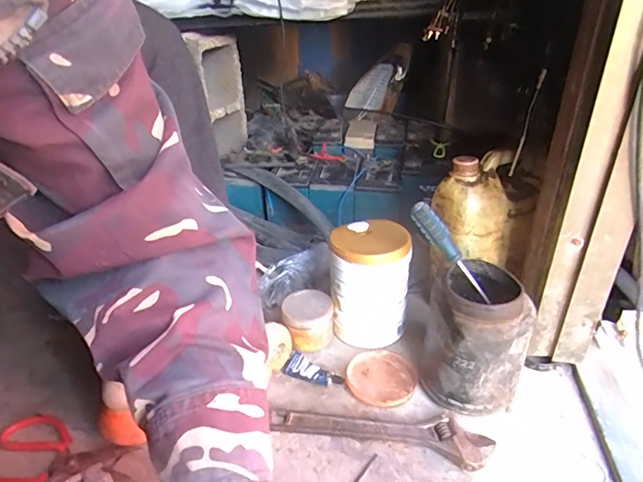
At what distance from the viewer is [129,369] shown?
0.932 ft

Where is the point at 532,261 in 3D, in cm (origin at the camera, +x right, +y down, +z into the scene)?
(29.7, 2.9, 64.2)

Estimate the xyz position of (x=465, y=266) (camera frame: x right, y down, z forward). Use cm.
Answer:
(20.0, 3.6, 63.7)

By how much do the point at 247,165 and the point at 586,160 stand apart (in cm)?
71.0

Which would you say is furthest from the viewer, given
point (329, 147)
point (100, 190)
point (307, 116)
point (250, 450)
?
point (307, 116)

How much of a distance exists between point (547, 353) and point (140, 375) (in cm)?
60.1

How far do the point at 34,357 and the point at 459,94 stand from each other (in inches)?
41.76

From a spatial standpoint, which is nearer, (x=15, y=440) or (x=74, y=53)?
(x=74, y=53)

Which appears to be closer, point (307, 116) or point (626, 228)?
point (626, 228)

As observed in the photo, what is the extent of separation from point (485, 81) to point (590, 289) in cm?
61.3

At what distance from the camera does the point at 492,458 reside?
22.48 inches

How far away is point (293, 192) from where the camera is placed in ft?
3.189

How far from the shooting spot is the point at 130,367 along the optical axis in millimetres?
285

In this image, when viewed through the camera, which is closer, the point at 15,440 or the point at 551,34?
the point at 15,440

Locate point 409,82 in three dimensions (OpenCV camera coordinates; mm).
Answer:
(286, -518, 1492)

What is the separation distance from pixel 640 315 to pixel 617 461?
30.0cm

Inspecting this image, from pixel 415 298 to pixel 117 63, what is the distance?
2.311ft

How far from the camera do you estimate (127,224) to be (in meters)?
0.295

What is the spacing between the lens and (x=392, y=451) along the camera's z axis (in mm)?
586

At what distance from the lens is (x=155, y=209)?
0.301m

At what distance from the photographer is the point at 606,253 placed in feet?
1.848

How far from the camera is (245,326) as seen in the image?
341 millimetres

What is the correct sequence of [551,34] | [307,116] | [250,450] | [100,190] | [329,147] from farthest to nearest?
[307,116]
[329,147]
[551,34]
[100,190]
[250,450]
